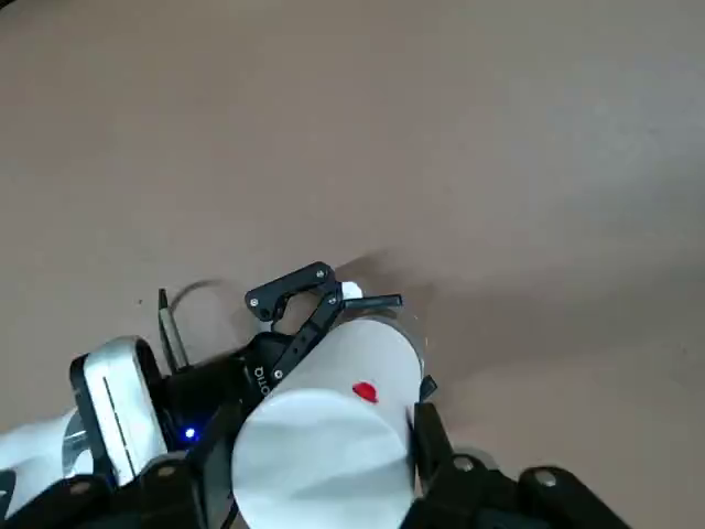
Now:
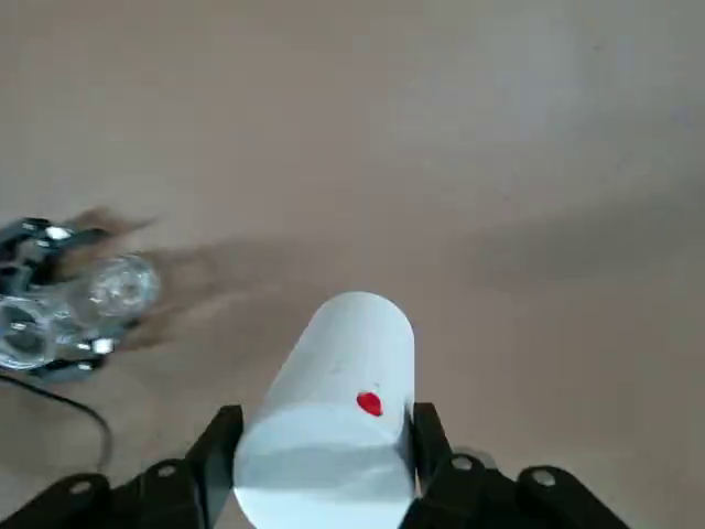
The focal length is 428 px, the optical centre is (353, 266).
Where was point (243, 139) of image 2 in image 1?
[542, 132]
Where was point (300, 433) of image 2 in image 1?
moved
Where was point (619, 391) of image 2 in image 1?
out of view
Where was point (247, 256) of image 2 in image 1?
[556, 293]
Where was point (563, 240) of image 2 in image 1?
out of view
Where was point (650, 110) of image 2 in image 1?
out of view
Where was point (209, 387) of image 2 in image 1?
hidden
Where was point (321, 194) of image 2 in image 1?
[665, 192]
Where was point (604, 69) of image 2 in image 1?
out of view
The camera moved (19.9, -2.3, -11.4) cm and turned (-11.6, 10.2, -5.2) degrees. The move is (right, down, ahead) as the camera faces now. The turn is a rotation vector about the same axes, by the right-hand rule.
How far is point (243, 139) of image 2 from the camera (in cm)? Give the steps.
Match in image 1: (542, 132)
Lens distortion: small
Without the rotation = (542, 132) rotated by (11.6, -10.2, 5.2) degrees = (483, 57)
Shift in x = 483 - 243 = 240 px
Pixels from centre = 483 - 353 = 130 px
Depth = (focal length * move right - pixels from centre * move ahead) / shift = (428 * 19.9 - 130 * (-11.4)) / 240 = (8517.2 - (-1482)) / 240 = 9999.2 / 240 = 41.7 cm
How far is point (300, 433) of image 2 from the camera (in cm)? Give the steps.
Match in image 1: it moved, so can't triangulate
Estimated depth: about 12.8 cm
